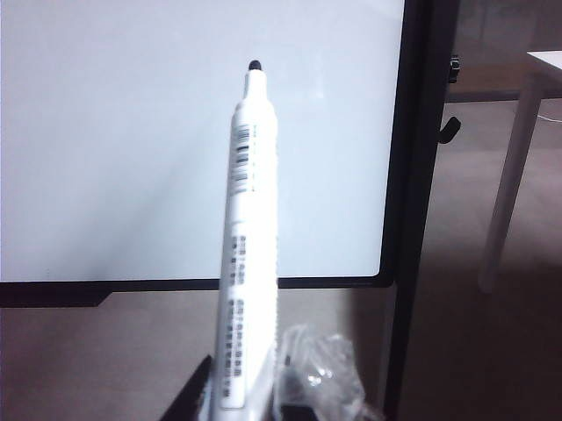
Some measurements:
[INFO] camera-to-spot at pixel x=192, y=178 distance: 40 cm.
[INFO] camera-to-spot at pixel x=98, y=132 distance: 38 cm.
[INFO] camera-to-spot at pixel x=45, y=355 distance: 132 cm.
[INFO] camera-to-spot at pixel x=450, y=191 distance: 200 cm.
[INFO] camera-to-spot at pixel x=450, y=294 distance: 144 cm.
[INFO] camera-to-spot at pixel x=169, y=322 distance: 143 cm.
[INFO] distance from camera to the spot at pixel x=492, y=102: 308 cm.
